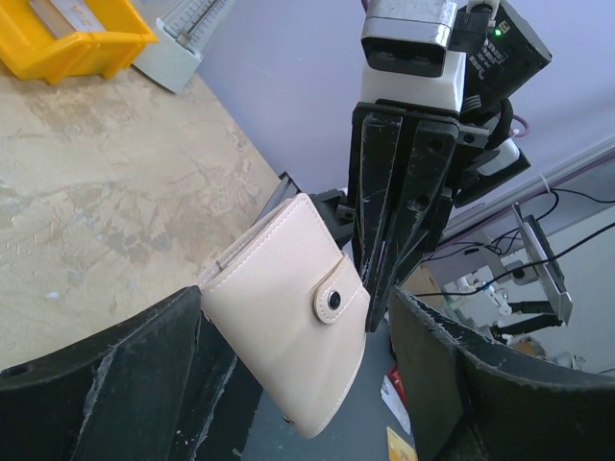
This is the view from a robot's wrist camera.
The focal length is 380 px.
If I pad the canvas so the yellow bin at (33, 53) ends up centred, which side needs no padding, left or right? right
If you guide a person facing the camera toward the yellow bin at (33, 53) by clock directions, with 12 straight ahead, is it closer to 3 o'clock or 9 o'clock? 3 o'clock
